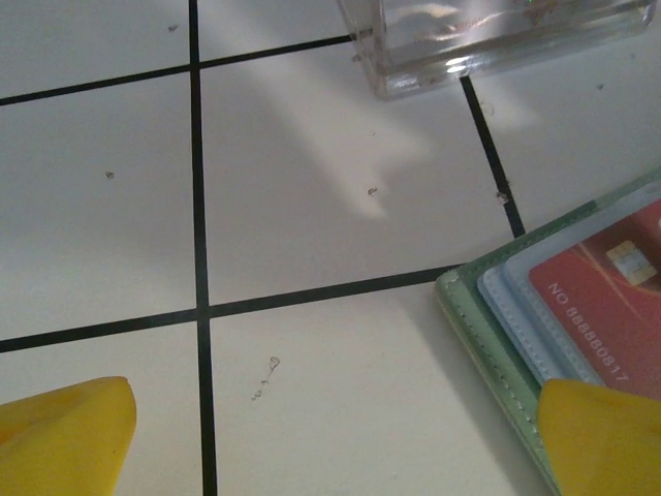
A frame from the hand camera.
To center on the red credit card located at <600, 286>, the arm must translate right.
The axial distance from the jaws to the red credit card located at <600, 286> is 0.02 m.
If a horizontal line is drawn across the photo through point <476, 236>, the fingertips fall below it.
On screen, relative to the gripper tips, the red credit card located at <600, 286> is higher.
